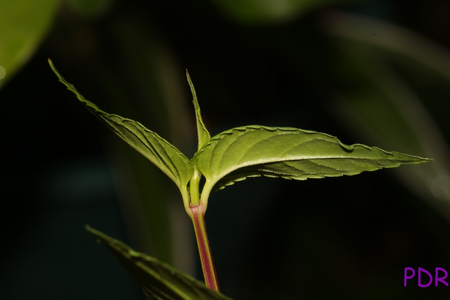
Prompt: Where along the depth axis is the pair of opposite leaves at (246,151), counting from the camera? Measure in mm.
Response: From the viewpoint of this photo, the pair of opposite leaves at (246,151) is 156 mm away.

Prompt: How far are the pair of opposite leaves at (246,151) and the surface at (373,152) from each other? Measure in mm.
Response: A string stretched from the pair of opposite leaves at (246,151) to the surface at (373,152) would measure 30 mm.

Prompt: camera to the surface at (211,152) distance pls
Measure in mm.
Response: The camera sees the surface at (211,152) at a depth of 155 mm.

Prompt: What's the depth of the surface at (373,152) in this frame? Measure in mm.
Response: The depth at the surface at (373,152) is 149 mm.

